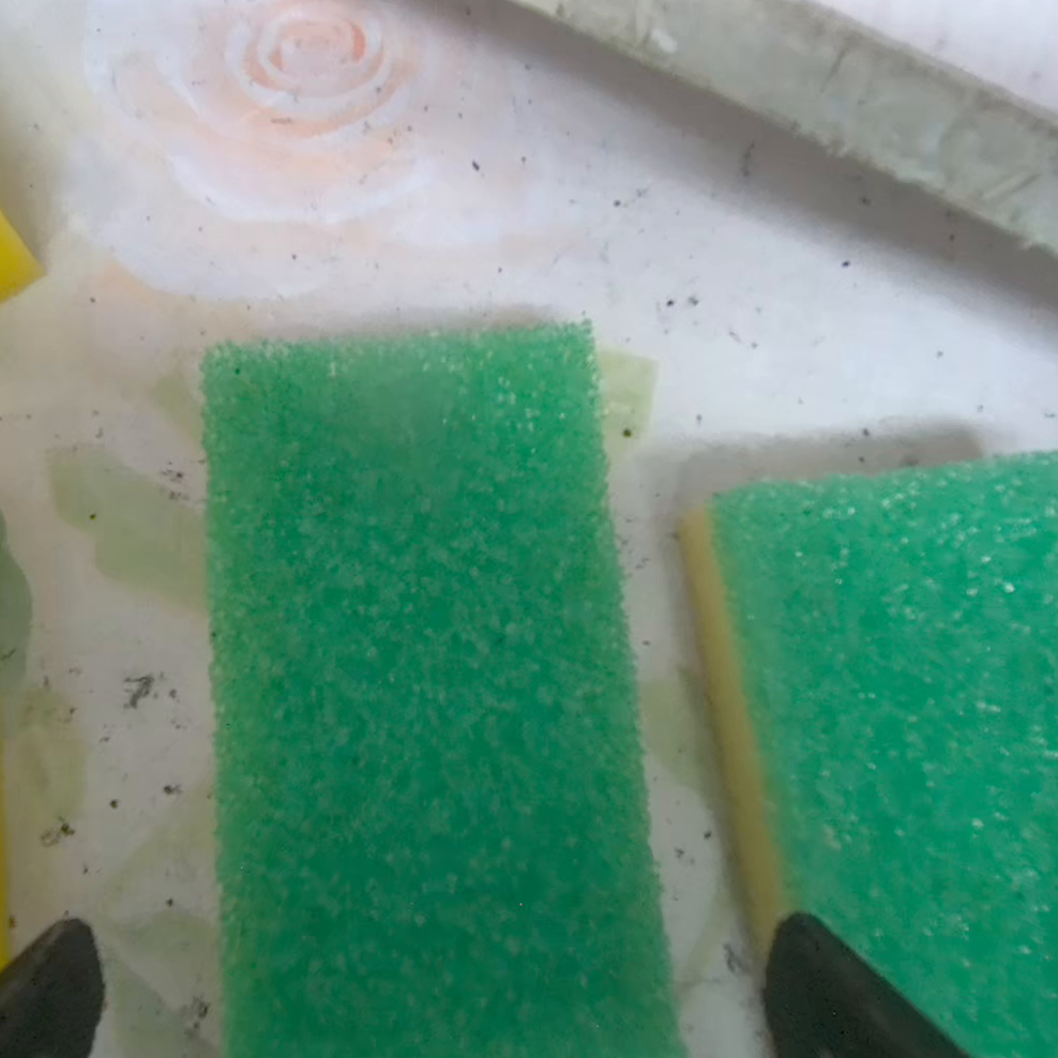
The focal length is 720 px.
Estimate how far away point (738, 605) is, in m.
0.12
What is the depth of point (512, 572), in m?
0.12
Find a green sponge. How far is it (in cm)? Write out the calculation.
Pixel: (446, 962)
Endpoints: (217, 754), (636, 700)
Apparent span = sqrt((636 - 217)^2 + (754 - 700)^2) = 422 px
True span ≈ 6.4 cm
Distance = focal length * true span / apparent span = 720 * 6.4 / 422 = 10.9 cm
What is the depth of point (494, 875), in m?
0.10
